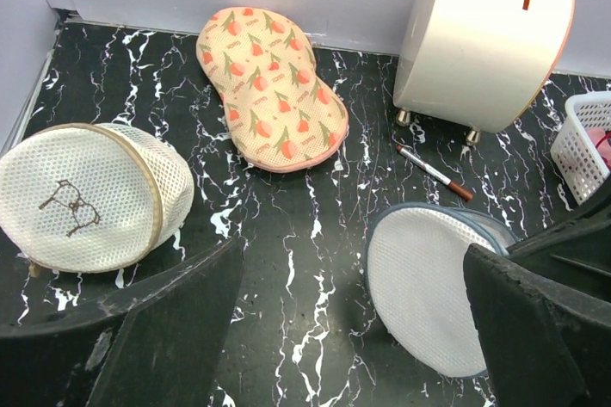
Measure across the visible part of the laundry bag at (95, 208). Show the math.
Real size ~ 15.5 cm
Edges: (95, 125), (95, 272)
Apparent size = 272 - 125 = 147 px
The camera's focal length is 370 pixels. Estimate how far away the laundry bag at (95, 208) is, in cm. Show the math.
Depth = focal length * real size / apparent size = 370 * 15.5 / 147 = 39.0 cm
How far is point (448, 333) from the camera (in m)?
0.29
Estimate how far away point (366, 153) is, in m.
0.59
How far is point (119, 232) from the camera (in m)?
0.39
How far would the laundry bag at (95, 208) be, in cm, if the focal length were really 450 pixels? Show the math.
Depth = focal length * real size / apparent size = 450 * 15.5 / 147 = 47.4 cm
